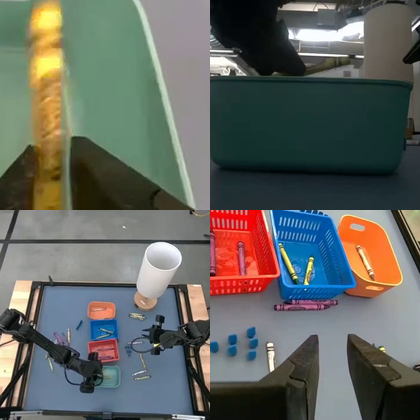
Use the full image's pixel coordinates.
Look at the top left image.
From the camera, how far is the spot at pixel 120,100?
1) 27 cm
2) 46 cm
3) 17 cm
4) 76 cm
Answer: 3
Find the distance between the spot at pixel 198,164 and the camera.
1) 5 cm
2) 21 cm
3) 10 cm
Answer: 2
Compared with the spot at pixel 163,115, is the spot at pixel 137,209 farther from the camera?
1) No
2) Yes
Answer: 1
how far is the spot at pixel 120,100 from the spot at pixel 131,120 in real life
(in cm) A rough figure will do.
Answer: 1 cm
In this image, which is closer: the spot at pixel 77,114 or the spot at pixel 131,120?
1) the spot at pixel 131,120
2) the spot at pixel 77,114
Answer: 1
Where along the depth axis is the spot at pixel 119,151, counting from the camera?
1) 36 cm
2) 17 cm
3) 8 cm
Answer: 2
